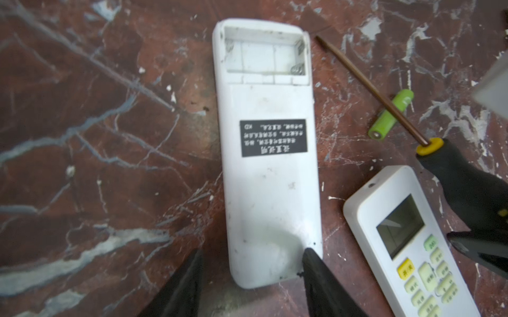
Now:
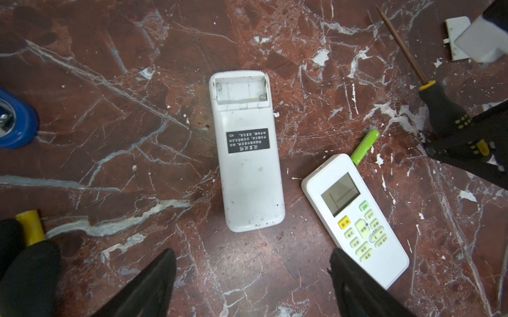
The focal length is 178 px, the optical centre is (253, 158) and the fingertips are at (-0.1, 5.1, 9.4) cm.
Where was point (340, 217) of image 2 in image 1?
[400, 260]
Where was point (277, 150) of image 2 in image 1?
[316, 156]
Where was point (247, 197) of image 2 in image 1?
[268, 232]
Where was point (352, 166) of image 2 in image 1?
[415, 185]
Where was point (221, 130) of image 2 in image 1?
[230, 115]
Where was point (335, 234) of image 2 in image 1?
[392, 285]
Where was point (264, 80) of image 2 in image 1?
[299, 45]
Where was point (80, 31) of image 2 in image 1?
out of view
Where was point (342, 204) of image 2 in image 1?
[402, 241]
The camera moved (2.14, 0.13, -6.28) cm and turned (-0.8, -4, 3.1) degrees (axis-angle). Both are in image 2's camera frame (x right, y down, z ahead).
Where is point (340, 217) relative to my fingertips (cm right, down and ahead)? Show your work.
Same point in image 1: (400, 260)
Lens distortion: small
Without the rotation = (400, 260) rotated by (0.8, 4, -3.1) degrees = (427, 254)
Shift in x = 427 - 340 = 87 px
Pixels from centre = 427 - 253 = 174 px
Depth = (focal length · move right - pixels from centre · move ahead) / shift = (178 · 2.14 - 174 · (-6.28)) / 87 = (380.92 - (-1092.72)) / 87 = 1473.64 / 87 = 16.9 cm
Right of the camera ≈ 8.3 cm
Down from the camera ≈ 5.3 cm
From the fingertips = (right, down, depth) - fingertips = (8.3, 5.3, 16.9) - (-0.1, 5.1, 9.4) = (8.4, 0.2, 7.5) cm
Between the fingers? no
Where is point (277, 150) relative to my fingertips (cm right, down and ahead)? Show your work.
Same point in image 1: (316, 156)
Lens distortion: small
Without the rotation = (316, 156) rotated by (0.8, 4, -3.1) degrees = (330, 150)
Shift in x = 330 - 277 = 53 px
Pixels from centre = 330 - 253 = 77 px
Depth = (focal length · move right - pixels from centre · move ahead) / shift = (178 · 2.14 - 77 · (-6.28)) / 53 = (380.92 - (-483.56)) / 53 = 864.48 / 53 = 16.3 cm
Right of the camera ≈ 2.3 cm
Down from the camera ≈ -0.6 cm
From the fingertips = (right, down, depth) - fingertips = (2.3, -0.6, 16.3) - (-0.1, 5.1, 9.4) = (2.4, -5.7, 6.9) cm
Between the fingers? no
